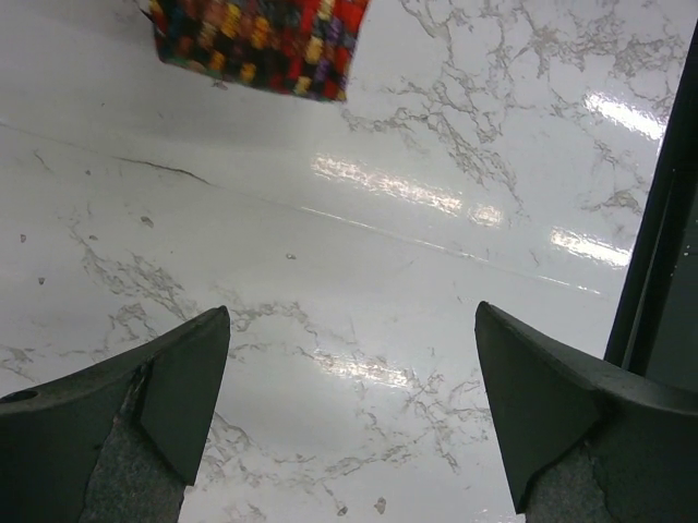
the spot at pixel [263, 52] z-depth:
0.16 m
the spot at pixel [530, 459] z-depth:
0.10 m
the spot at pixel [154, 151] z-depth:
0.23 m
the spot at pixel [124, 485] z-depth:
0.08 m
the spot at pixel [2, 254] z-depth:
0.21 m
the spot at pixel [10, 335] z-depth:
0.22 m
